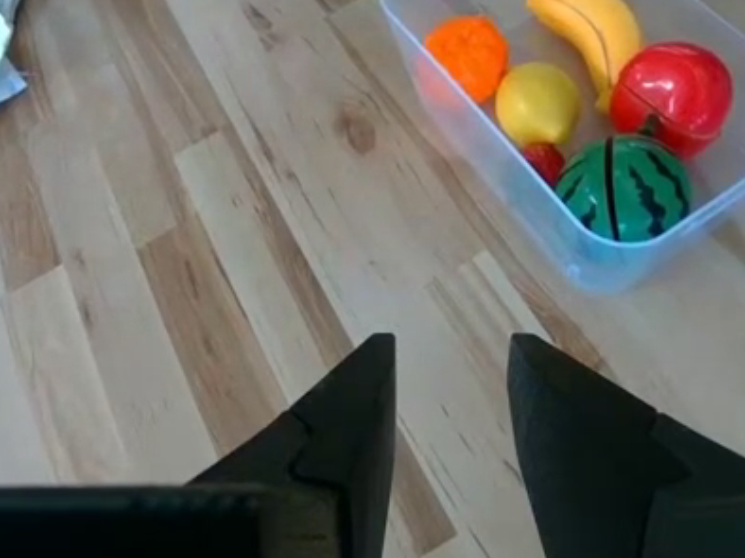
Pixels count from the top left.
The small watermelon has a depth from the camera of 27.7 cm.
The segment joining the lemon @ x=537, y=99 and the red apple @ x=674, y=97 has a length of 6.5 cm.
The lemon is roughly 4.6 cm across.
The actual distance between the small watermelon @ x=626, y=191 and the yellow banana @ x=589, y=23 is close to 11.1 cm.
